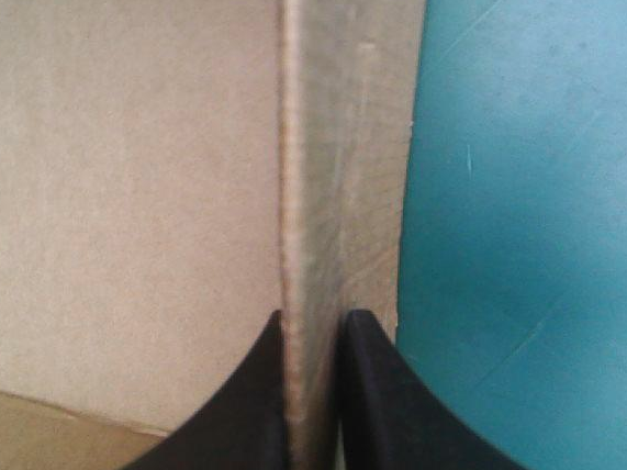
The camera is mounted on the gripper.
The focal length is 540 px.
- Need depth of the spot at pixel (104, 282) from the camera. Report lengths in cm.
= 20.0
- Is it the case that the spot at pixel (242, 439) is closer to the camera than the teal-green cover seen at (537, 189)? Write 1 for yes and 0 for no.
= 1
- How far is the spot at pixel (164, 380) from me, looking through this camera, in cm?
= 19.7
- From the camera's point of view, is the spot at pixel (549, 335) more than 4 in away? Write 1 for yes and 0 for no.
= 1
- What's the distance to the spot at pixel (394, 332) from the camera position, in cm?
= 17.5
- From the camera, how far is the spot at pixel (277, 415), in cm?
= 8.0
